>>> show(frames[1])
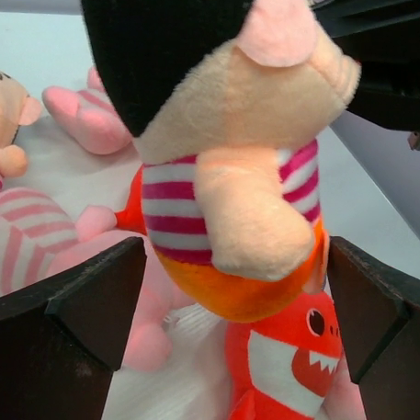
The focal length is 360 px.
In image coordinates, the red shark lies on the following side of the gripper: right.
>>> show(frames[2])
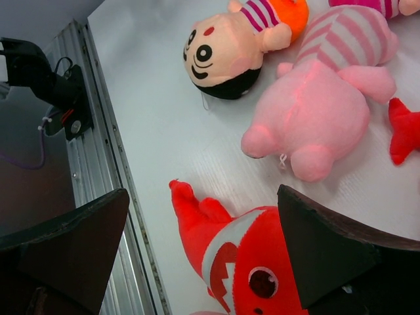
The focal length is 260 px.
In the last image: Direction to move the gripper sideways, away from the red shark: left.
